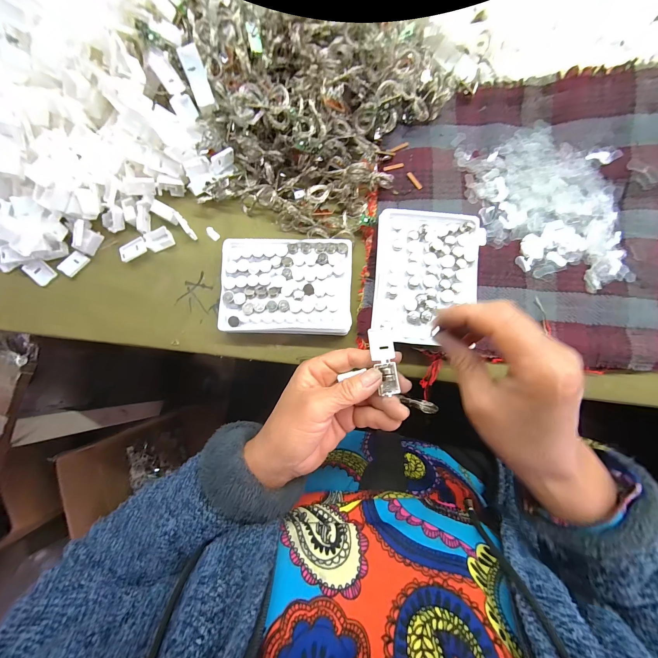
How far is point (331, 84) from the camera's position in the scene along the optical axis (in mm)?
243

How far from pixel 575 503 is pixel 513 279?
0.629 ft

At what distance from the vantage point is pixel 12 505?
66.9 centimetres

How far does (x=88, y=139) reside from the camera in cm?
27.8

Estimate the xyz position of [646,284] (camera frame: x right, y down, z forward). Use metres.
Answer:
(0.310, -0.044, 0.274)

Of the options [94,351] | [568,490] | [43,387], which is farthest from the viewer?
[94,351]

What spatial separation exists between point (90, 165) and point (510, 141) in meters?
0.435

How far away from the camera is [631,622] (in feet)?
0.649

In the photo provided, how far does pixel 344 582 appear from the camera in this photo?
20.0cm

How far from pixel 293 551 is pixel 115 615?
12.8 cm

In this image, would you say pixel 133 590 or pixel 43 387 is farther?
pixel 43 387

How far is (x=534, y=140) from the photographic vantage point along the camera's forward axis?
0.960 feet

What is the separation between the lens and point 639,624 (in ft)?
0.641

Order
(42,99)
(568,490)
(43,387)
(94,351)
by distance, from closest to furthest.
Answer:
(568,490) < (42,99) < (43,387) < (94,351)

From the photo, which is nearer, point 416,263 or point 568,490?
point 568,490

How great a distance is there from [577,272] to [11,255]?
1.890 feet

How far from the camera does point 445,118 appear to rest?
1.013 ft

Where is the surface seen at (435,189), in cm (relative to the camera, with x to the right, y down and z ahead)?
(11.1, -14.6, 29.5)

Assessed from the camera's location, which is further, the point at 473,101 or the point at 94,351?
the point at 94,351

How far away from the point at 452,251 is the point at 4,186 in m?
0.458

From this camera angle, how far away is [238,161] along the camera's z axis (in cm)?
32.1

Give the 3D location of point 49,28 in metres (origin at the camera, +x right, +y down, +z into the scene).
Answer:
(-0.236, -0.253, 0.236)

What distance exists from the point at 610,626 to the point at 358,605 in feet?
0.516
